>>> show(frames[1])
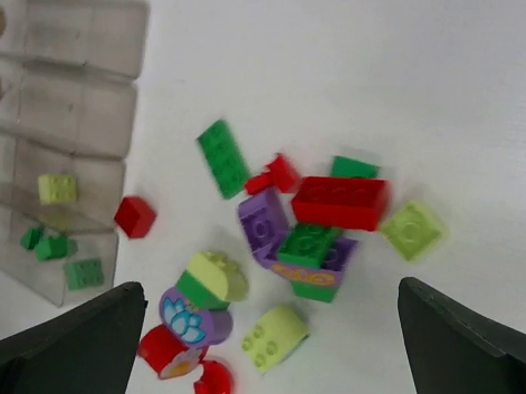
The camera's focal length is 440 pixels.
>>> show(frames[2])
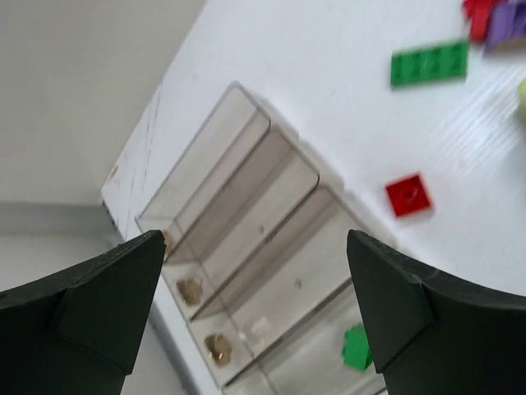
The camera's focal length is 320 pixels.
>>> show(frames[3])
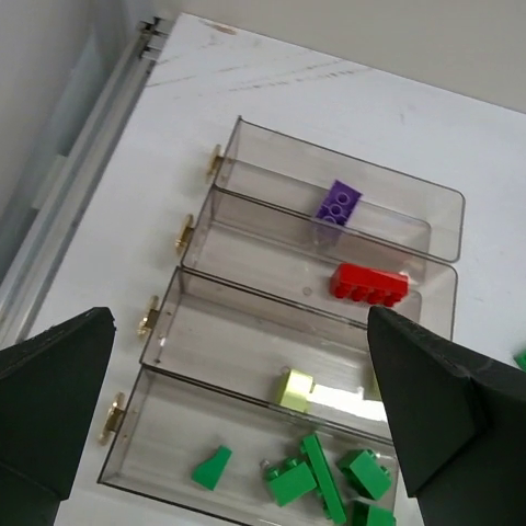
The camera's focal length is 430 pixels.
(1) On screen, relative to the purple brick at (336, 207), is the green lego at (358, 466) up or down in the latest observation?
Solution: down
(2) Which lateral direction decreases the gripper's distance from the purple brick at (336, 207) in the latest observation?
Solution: right
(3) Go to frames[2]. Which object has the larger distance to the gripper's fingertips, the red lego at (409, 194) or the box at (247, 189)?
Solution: the box
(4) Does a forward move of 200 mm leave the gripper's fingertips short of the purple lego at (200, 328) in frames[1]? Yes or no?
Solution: no
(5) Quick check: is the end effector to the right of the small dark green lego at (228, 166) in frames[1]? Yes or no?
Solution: yes
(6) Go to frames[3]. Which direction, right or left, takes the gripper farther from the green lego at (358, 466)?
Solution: left
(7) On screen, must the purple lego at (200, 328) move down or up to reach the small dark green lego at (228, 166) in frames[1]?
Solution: up
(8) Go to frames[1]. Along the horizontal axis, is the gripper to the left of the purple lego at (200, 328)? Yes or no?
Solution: no
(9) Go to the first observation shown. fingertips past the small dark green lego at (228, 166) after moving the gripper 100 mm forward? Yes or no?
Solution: no
